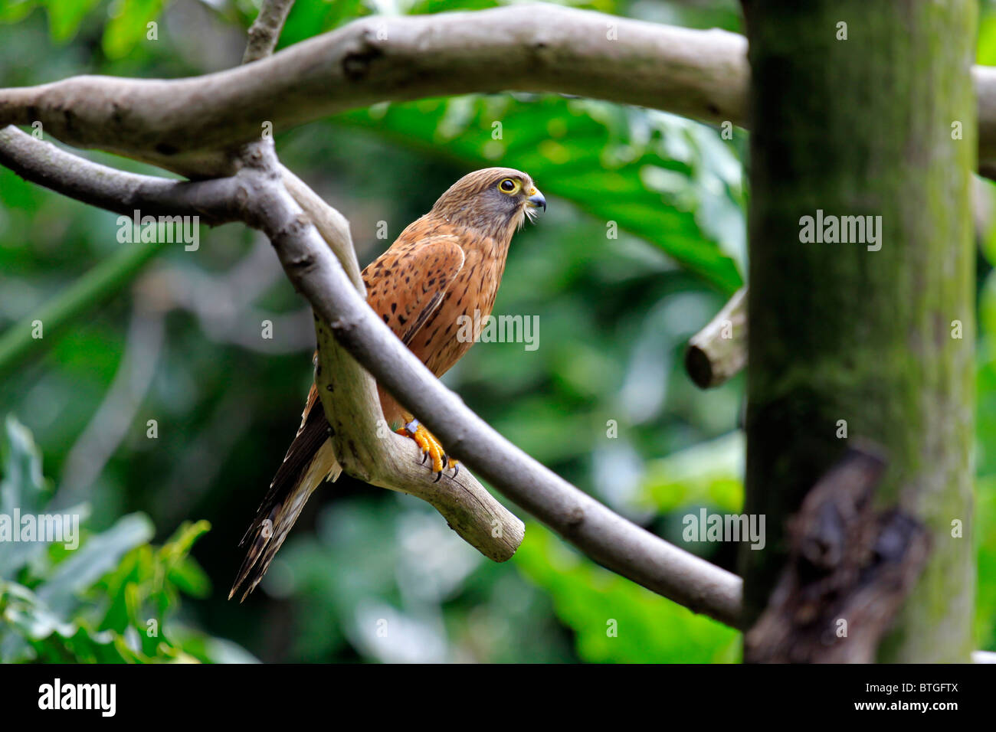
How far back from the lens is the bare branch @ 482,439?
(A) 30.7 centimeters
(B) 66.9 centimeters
B
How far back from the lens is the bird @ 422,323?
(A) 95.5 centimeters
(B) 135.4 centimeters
A
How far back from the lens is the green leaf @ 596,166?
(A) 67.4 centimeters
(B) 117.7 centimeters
B
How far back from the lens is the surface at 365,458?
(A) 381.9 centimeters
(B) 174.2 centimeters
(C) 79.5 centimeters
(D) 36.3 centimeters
C
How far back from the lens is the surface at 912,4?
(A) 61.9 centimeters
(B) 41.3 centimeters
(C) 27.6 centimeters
A
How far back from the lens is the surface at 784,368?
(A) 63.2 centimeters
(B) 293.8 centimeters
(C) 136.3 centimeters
A
